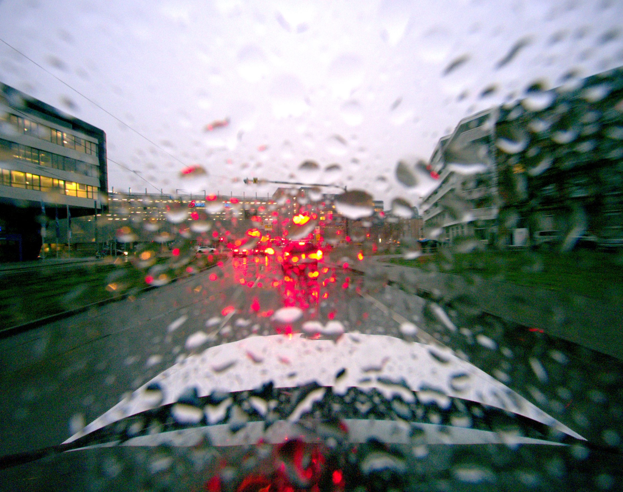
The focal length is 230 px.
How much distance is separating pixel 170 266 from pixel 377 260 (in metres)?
15.9

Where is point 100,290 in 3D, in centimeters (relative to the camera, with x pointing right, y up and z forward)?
(-700, -147, 757)

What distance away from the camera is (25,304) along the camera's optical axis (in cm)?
601

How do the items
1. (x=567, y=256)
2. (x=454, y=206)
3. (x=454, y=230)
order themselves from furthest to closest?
(x=454, y=230) > (x=454, y=206) > (x=567, y=256)

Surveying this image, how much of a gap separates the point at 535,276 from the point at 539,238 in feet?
79.9

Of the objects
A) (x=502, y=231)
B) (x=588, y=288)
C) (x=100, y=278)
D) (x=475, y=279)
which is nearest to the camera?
(x=588, y=288)

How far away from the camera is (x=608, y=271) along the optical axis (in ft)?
26.5

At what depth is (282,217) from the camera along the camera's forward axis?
53282 millimetres

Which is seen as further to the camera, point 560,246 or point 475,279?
point 560,246

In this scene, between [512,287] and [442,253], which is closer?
[512,287]

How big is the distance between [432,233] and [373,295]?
64370mm

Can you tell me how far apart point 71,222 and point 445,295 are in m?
42.1

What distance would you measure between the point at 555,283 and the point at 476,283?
79.3 inches

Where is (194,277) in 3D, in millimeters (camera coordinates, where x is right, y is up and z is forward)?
(-5748, -1556, 11067)

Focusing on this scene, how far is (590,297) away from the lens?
5096mm

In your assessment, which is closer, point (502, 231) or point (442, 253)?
point (442, 253)

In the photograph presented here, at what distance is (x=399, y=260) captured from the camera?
17.3 metres

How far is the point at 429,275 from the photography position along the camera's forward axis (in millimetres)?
9415

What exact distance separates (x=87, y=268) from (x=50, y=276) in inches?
196

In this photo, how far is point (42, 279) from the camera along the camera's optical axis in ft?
38.2

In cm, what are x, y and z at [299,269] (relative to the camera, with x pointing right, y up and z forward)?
(-85, -126, 1206)

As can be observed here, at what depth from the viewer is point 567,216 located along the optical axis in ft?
87.0

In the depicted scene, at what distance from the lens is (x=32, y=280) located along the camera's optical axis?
38.5 feet
